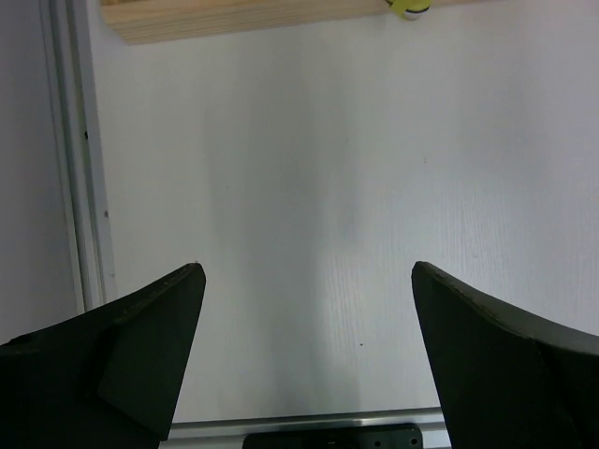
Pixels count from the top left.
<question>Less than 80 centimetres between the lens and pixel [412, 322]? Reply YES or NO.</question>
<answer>YES</answer>
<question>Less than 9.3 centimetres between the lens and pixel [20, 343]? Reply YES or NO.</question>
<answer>YES</answer>
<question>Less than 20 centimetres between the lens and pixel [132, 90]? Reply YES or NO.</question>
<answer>NO</answer>
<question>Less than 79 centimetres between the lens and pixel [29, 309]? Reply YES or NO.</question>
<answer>YES</answer>
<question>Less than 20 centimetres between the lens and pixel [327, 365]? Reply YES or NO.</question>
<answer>NO</answer>
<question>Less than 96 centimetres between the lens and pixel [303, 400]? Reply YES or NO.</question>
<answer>YES</answer>
